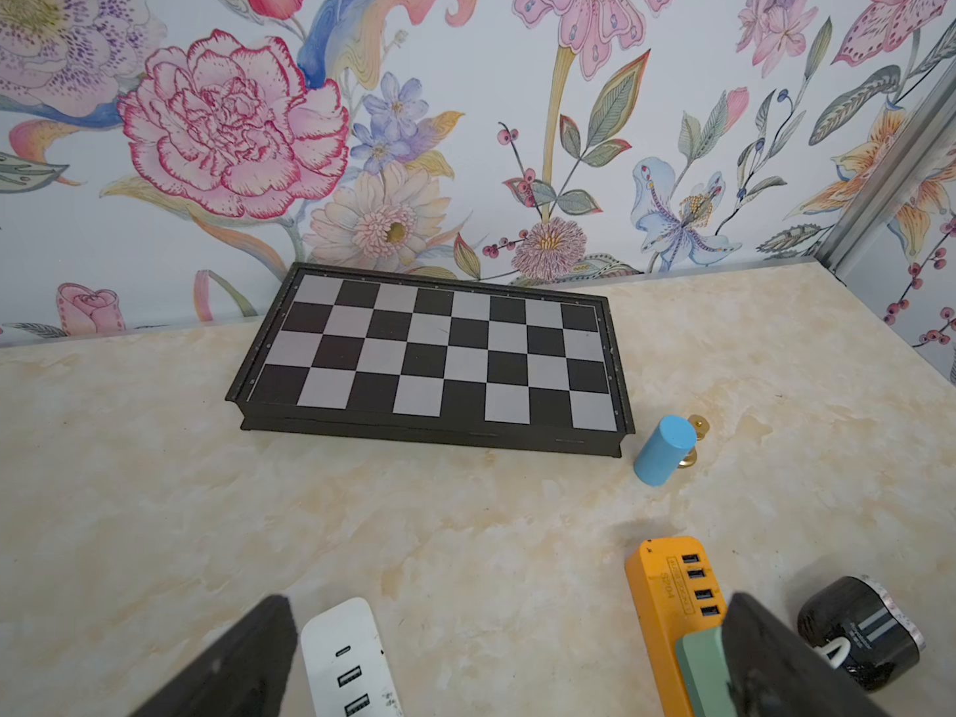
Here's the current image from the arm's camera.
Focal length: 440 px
How far ahead along the tool axis is the chessboard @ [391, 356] from the TCP? Measure in millimeters.
Approx. 276 mm.

How far are the tips of the gripper jaws from the blue cylinder? Measure in millimeters.
Something like 268 mm.

Is the fingertip distance to the white power strip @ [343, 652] shorter than 430 mm? True or false?
True

For the chessboard, what's the left/right correction for the gripper? Measure in millimeters.
My estimate is 100 mm left.

